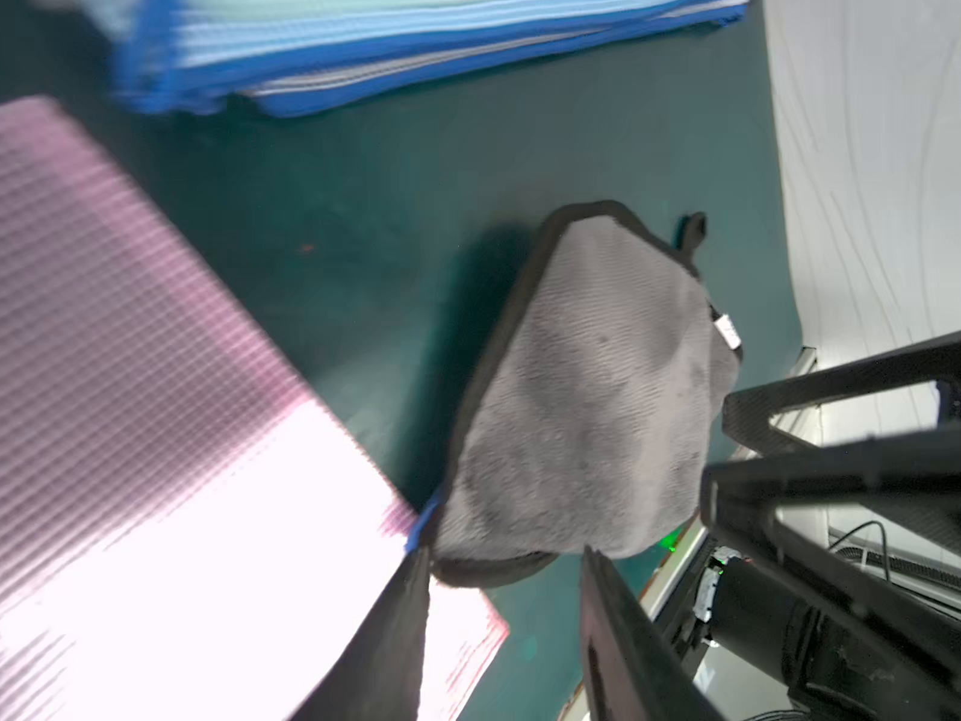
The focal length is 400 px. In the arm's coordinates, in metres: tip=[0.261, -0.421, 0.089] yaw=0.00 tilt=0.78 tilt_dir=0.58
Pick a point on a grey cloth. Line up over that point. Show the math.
Grey cloth: at (578, 463)
Going straight down, the gripper lands at: (386, 484)
Offset right in the image ≈ 0.066 m
Offset up in the image ≈ 0.002 m
Image right, in the arm's axes = (cos(yaw), sin(yaw)) = (cos(0.00), sin(0.00)) = (1.000, 0.000)
Image up, in the arm's axes = (-sin(yaw), cos(yaw)) = (0.000, 1.000)
Move = offset right · image right + offset up · image up = 0.066 · (1.000, 0.000) + 0.002 · (0.000, 1.000) = (0.066, 0.002) m
New position = tip + move = (0.261, -0.421) + (0.066, 0.002) = (0.327, -0.419) m
Distance to move = √(0.066² + 0.002²) = 0.066 m
Already lined up (within 0.02 m)? 0.066 ≥ 0.02, so no
